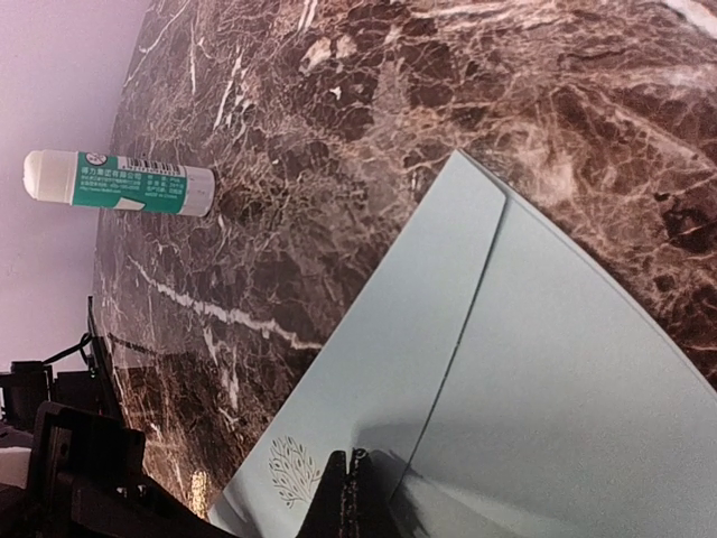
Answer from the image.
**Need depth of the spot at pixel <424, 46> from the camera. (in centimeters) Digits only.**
8.7

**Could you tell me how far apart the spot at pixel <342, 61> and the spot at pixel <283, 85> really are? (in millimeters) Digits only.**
32

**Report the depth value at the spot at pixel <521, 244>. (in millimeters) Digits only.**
69

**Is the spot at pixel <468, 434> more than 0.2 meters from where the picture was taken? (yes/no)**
No

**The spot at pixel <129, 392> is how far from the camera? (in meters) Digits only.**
0.312

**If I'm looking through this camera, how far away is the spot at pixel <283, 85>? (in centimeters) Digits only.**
13.1

